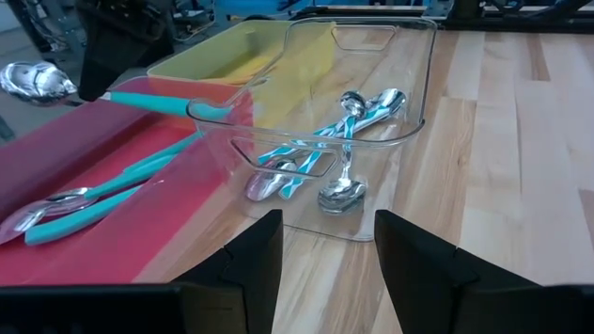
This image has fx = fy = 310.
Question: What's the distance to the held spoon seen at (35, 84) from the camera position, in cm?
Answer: About 25.3 cm.

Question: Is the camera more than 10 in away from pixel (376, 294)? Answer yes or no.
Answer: no

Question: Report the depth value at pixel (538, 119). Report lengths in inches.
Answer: Around 13.5 in.

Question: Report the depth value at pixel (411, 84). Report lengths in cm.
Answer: Approximately 44.3 cm.

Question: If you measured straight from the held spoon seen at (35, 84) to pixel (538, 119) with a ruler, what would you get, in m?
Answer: About 0.501 m.

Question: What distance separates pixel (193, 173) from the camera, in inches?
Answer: 10.8 in or so.

